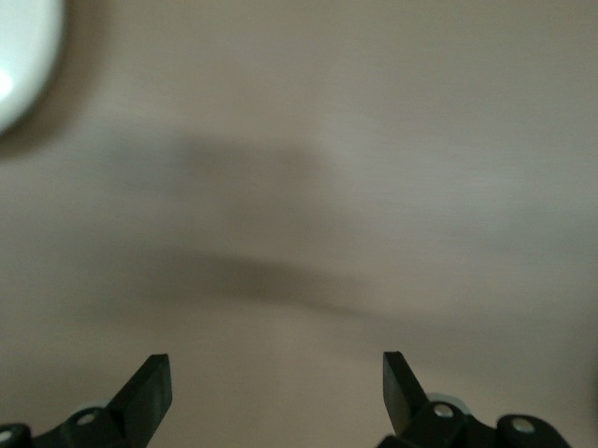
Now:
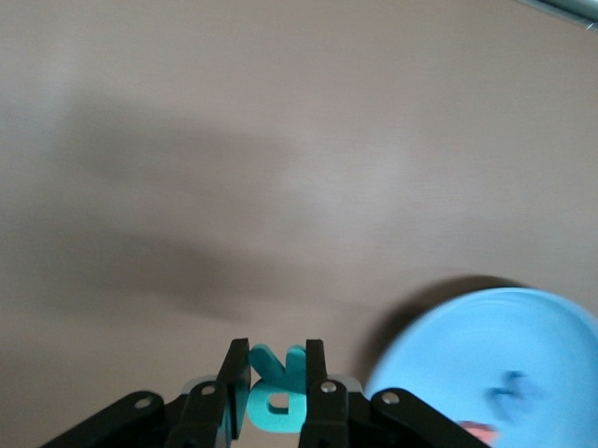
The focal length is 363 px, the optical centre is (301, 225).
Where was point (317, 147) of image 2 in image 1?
[562, 122]
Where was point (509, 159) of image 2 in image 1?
out of view
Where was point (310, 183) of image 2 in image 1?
[555, 161]
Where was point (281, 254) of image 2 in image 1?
[523, 237]
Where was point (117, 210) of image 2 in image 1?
[359, 202]
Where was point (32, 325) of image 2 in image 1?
[278, 318]
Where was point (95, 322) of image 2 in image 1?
[337, 314]
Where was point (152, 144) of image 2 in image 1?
[394, 133]
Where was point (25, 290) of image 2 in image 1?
[273, 285]
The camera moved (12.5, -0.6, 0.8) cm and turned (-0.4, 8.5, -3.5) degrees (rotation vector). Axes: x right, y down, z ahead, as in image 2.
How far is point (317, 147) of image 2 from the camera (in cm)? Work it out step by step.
Same point in image 1: (562, 122)
Lens distortion: small
Corrected for the turn = (562, 122) rotated by (0.4, -8.5, 3.5) degrees = (493, 142)
Shift in x = 493 − 317 = 176 px
Pixels from centre = 493 − 301 = 192 px
Depth = (focal length × move right − pixels from centre × move ahead) / shift = (363 × 12.5 − 192 × 0.8) / 176 = (4537.5 − 153.6) / 176 = 4383.9 / 176 = 24.9 cm
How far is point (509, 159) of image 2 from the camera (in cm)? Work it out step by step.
Same point in image 1: out of view, so can't triangulate
Depth by eye ≈ 25.8 cm
